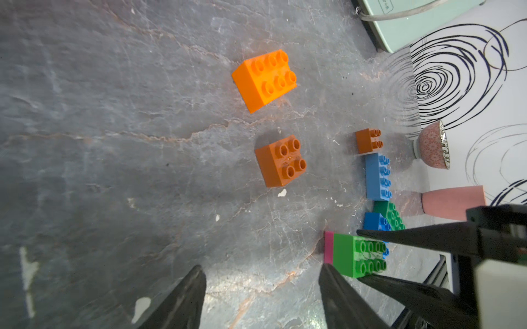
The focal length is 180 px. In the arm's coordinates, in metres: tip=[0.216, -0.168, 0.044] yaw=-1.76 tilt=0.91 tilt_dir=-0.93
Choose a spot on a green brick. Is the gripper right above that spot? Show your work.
Green brick: at (357, 262)
Spot straight below the gripper: (224, 254)
Error right in the picture: about 0.107 m
Error up in the picture: about -0.017 m
Picture right, in the arm's axes = (cos(yaw), sin(yaw)) = (cos(-1.76), sin(-1.76)) = (-0.188, -0.982)
Picture up, in the arm's axes = (-sin(yaw), cos(yaw)) = (0.982, -0.188)
Move = error right * picture right + error up * picture up = 0.107 * (-0.188, -0.982) + (-0.017) * (0.982, -0.188) = (-0.037, -0.102) m
Target = tip + move = (0.216, -0.168) + (-0.037, -0.102) = (0.179, -0.270) m
Length of the move = sqrt((-0.037)^2 + (-0.102)^2) = 0.109 m
Lined up (within 0.02 m)? 0.109 >= 0.02, so no
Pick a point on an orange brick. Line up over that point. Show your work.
Orange brick: at (264, 78)
Spot straight below the gripper: (224, 254)
Error right in the picture: about 0.021 m
Error up in the picture: about 0.120 m
Picture right, in the arm's axes = (cos(yaw), sin(yaw)) = (cos(-1.76), sin(-1.76)) = (-0.188, -0.982)
Picture up, in the arm's axes = (-sin(yaw), cos(yaw)) = (0.982, -0.188)
Move = error right * picture right + error up * picture up = 0.021 * (-0.188, -0.982) + 0.120 * (0.982, -0.188) = (0.114, -0.043) m
Target = tip + move = (0.216, -0.168) + (0.114, -0.043) = (0.330, -0.211) m
Length of the move = sqrt(0.114^2 + (-0.043)^2) = 0.122 m
Lined up before moving (within 0.02 m)? 0.122 >= 0.02, so no
